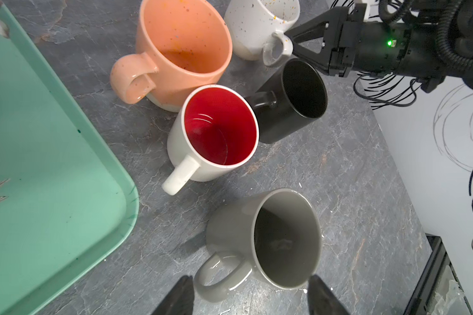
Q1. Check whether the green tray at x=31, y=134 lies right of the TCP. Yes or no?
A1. no

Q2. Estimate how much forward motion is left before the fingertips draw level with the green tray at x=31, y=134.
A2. about 127 mm

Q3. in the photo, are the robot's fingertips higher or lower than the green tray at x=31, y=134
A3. lower

